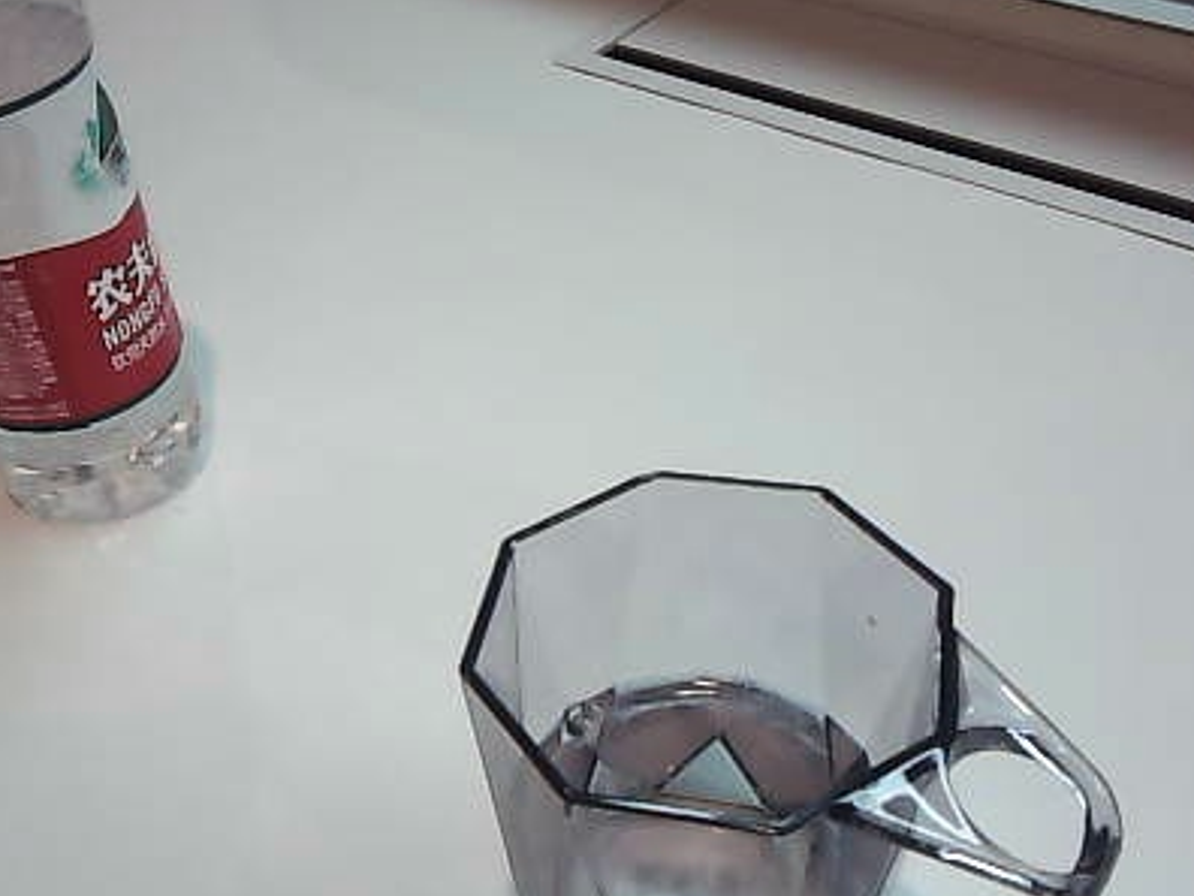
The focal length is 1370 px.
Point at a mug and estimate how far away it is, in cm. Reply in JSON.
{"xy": [731, 698], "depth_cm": 27.6}
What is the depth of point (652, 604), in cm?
26.2
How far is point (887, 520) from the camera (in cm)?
38.0
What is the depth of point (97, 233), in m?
0.34
